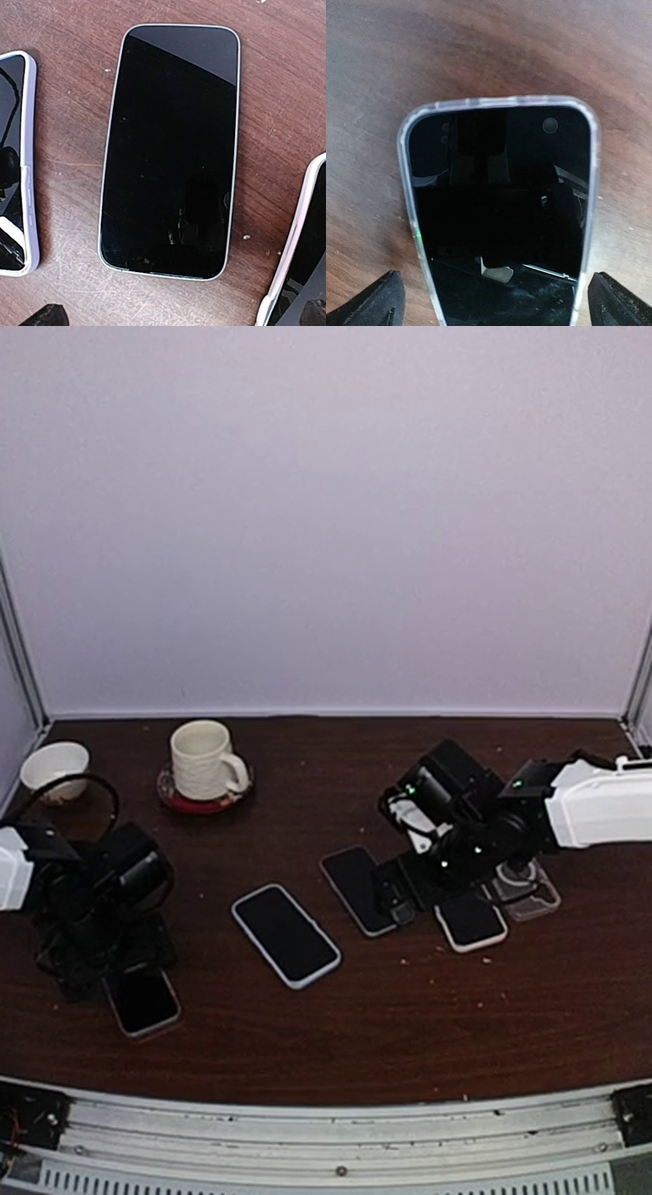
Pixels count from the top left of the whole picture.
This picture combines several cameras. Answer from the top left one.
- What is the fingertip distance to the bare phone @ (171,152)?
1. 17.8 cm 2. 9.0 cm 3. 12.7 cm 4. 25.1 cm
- 2
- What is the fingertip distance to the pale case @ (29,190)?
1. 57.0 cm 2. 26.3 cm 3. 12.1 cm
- 3
